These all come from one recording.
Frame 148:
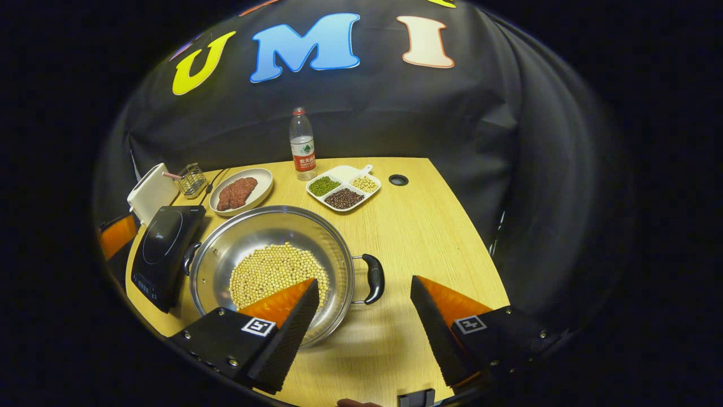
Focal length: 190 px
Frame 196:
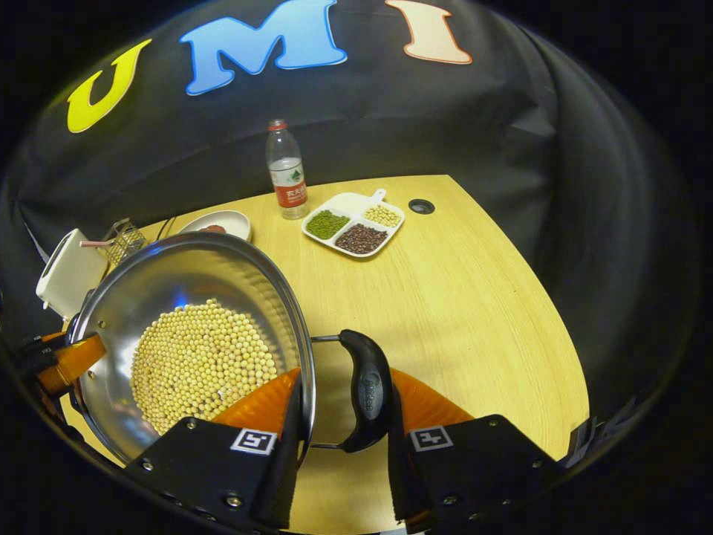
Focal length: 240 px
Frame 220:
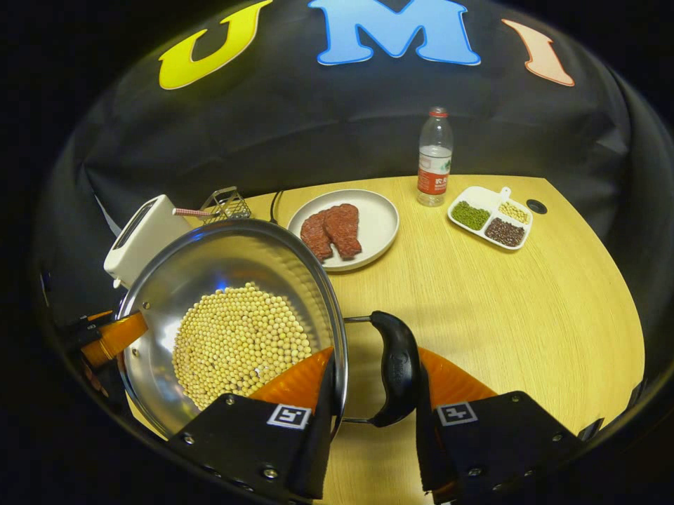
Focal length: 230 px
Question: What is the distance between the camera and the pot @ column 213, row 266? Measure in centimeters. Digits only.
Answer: 21.7

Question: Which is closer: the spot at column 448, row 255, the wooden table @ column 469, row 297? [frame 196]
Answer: wooden table @ column 469, row 297

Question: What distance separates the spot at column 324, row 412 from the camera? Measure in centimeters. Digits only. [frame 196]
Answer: 21.2

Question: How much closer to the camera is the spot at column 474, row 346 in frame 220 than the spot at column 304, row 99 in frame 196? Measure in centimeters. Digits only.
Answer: 13.8

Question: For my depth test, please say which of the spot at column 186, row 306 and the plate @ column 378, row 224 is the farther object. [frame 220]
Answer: plate @ column 378, row 224

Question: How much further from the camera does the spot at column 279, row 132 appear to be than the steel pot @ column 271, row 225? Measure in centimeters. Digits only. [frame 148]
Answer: 20.5

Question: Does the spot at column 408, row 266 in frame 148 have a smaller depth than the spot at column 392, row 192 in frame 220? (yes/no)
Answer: Yes.

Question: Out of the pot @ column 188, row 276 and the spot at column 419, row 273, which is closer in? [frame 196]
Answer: pot @ column 188, row 276

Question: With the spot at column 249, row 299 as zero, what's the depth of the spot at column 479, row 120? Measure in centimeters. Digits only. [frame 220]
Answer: 14.1

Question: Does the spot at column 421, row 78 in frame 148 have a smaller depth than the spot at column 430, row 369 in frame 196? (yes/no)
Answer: No.

